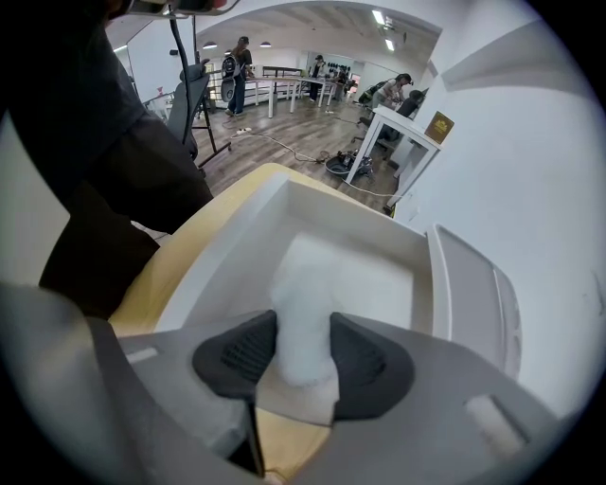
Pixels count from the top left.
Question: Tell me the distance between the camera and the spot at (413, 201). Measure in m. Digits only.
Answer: 0.97

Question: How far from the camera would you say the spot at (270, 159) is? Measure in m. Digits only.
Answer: 1.48

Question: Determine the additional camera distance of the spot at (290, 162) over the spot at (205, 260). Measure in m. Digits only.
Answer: 1.42

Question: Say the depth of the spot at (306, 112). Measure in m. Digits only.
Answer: 2.59

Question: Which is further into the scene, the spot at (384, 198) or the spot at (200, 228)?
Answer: spot at (384, 198)

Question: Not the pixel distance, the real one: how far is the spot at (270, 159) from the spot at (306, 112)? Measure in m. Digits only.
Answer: 2.32

